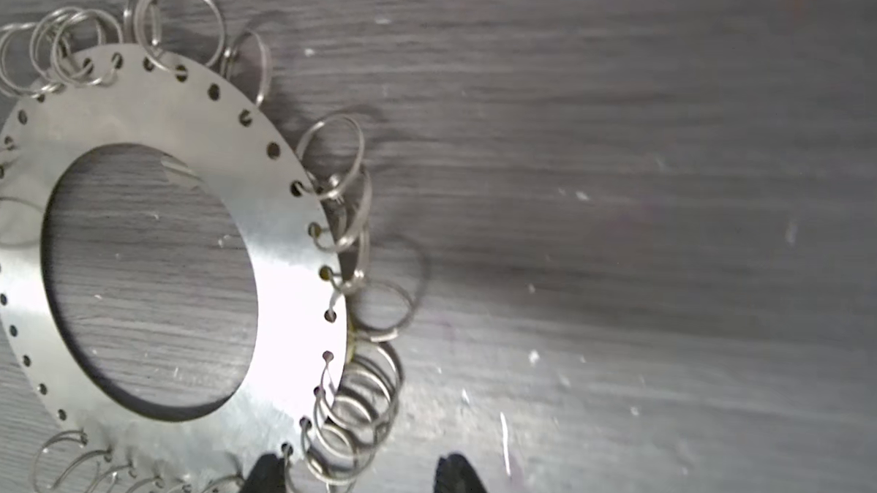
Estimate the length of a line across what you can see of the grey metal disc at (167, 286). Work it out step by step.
Actual span ≈ 13.5 cm
Endpoints: (110, 44), (213, 478)
Span in the image = √((213 - 110)² + (478 - 44)²) = 446 px
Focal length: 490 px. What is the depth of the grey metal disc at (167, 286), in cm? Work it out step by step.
Distance from the camera = focal length · actual span / span in the image = 490 · 13.5 / 446 = 14.8 cm
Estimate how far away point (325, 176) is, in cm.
13.9
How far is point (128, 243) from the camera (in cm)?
16.2
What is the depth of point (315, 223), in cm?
13.9
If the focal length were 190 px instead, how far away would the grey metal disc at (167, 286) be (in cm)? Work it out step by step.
Distance from the camera = focal length · actual span / span in the image = 190 · 13.5 / 446 = 5.8 cm
